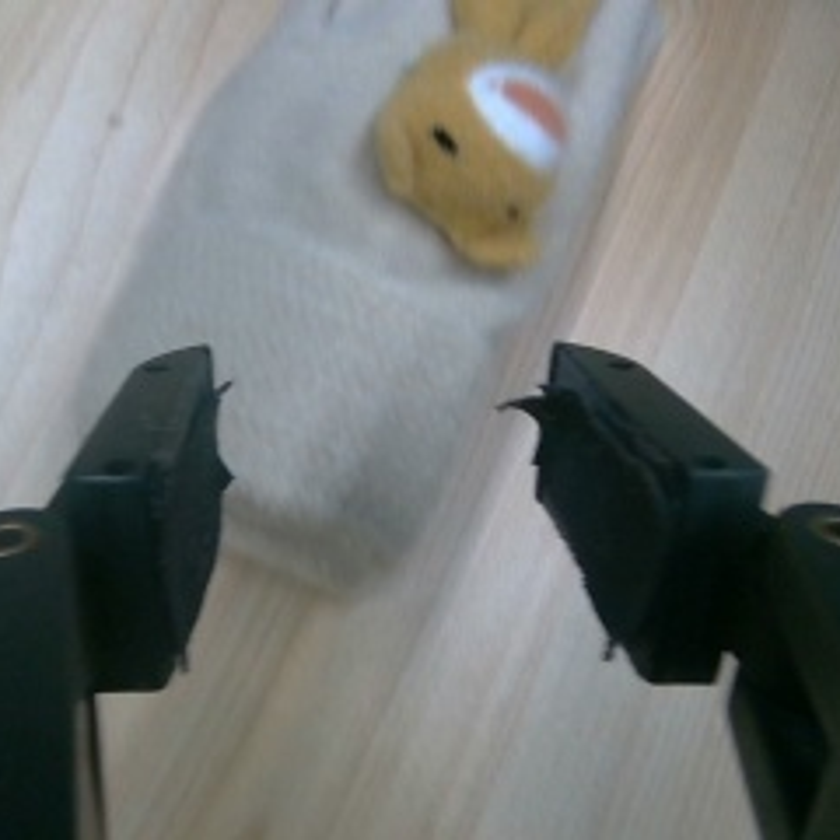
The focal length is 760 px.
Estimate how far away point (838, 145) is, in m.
0.216
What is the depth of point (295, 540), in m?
0.158
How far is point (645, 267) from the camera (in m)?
0.199
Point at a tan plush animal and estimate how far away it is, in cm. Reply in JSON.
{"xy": [470, 131], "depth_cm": 14.0}
